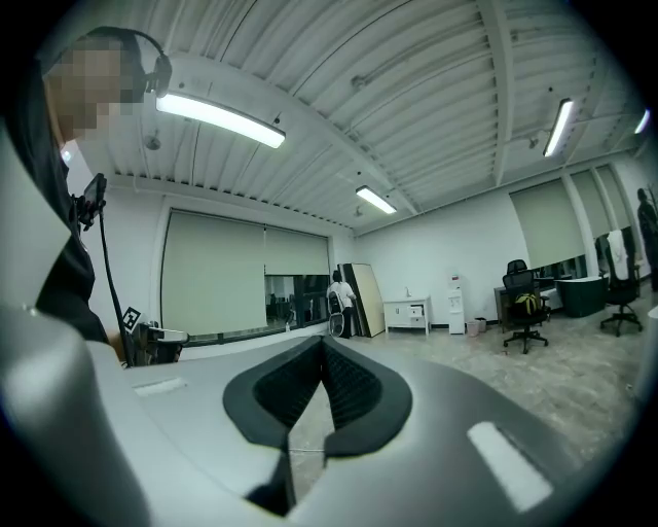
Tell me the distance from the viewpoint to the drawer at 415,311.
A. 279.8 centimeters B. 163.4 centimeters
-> A. 279.8 centimeters
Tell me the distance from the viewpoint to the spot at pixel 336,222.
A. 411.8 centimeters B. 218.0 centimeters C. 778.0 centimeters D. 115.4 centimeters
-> A. 411.8 centimeters
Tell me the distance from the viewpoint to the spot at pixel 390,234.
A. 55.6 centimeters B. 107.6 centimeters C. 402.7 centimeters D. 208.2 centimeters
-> C. 402.7 centimeters
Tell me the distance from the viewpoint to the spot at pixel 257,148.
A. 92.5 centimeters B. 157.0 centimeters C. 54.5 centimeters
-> B. 157.0 centimeters
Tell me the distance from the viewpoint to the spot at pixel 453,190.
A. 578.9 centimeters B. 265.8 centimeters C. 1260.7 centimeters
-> B. 265.8 centimeters
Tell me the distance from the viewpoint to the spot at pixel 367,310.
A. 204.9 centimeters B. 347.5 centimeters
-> B. 347.5 centimeters
